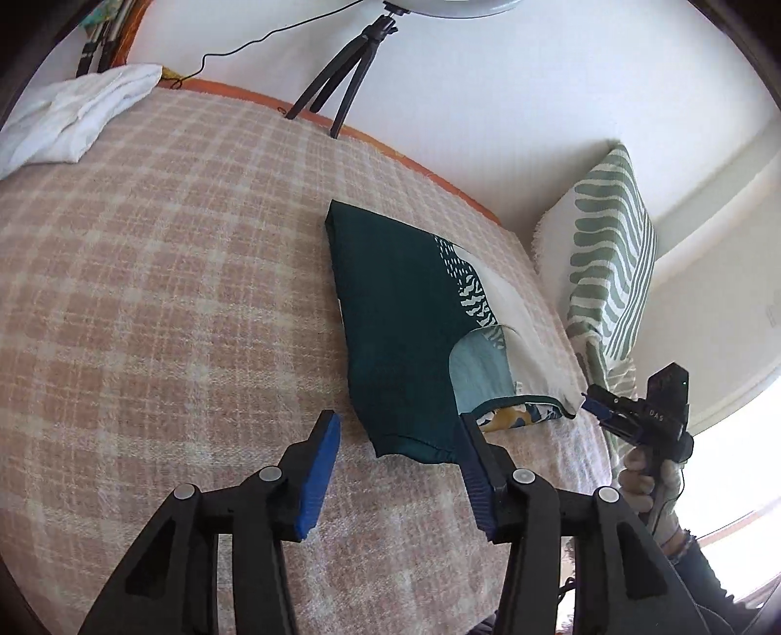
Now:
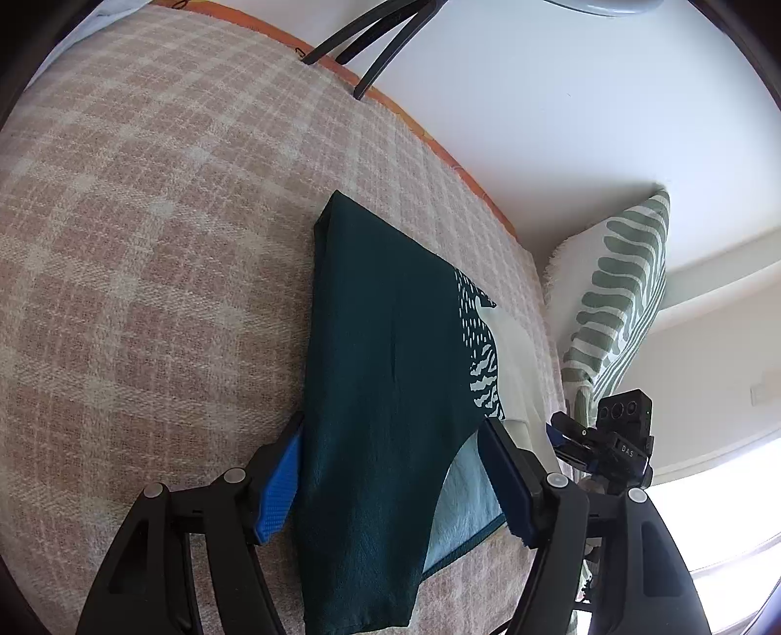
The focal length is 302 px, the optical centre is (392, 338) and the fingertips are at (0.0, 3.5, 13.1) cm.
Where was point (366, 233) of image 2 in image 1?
[358, 218]
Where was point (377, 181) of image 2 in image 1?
[361, 193]
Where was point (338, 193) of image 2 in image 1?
[335, 201]
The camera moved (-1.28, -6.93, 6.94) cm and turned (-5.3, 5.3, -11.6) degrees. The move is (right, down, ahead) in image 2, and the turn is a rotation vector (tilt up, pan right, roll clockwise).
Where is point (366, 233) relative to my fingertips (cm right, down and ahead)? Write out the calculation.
Match in image 1: (358, 218)
Lens distortion: too large to triangulate
Depth by eye: about 15.9 cm
Right of the camera: about -1.5 cm
Down from the camera: about -5.8 cm
From the fingertips = (right, down, depth) - fingertips = (-1.5, -5.8, 15.9) - (0.0, 3.5, 13.1) = (-1.5, -9.3, 2.8) cm
Would the fingertips close on that exact spot? no
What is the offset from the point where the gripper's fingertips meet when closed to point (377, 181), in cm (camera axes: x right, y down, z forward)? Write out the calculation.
Match in image 1: (361, 193)
Lens distortion: too large to triangulate
Depth by eye: about 21.5 cm
Right of the camera: about -1.2 cm
Down from the camera: about -12.4 cm
From the fingertips = (right, down, depth) - fingertips = (-1.2, -12.4, 21.5) - (0.0, 3.5, 13.1) = (-1.2, -15.9, 8.4) cm
Would the fingertips close on that exact spot? no
